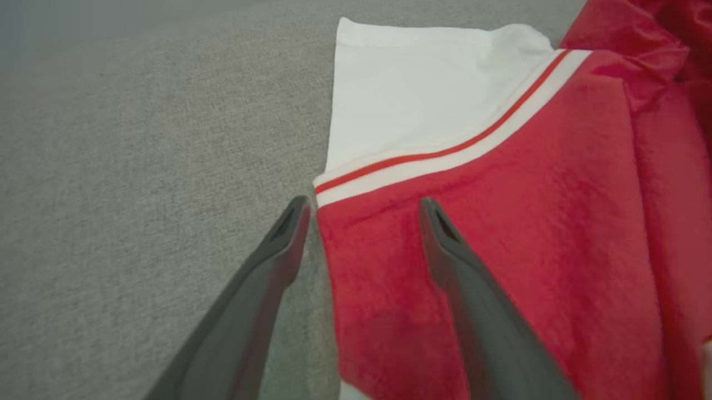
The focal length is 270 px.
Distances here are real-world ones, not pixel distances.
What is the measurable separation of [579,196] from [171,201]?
0.570 ft

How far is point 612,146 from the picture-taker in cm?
11.1

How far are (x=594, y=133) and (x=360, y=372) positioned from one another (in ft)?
0.451

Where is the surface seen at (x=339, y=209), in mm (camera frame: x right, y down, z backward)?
(-7, 8, -113)

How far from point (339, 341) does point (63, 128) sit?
18.8 cm

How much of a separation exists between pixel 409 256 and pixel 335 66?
0.122 metres

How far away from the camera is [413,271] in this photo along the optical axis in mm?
101

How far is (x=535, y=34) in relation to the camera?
0.161m

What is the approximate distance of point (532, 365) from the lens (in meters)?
0.053

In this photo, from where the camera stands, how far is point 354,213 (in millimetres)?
112

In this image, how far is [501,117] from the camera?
13.5cm

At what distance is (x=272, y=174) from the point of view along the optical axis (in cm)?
12.4

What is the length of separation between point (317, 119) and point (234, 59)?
0.264 ft

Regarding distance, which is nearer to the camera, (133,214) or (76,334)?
(76,334)

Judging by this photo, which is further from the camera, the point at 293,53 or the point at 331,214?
the point at 293,53

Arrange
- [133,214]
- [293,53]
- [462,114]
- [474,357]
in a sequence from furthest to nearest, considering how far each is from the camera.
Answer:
[293,53] → [462,114] → [133,214] → [474,357]

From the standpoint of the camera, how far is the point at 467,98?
14.7cm

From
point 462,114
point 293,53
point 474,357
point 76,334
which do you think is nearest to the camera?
point 474,357

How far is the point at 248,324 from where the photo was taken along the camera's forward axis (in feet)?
0.198

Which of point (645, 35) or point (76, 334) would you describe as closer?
point (76, 334)

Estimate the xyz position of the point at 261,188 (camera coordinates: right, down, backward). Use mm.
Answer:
(-42, -1, -120)

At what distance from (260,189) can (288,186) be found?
0.042ft

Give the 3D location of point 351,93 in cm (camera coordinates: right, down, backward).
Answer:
(-0.2, -5.5, -15.0)
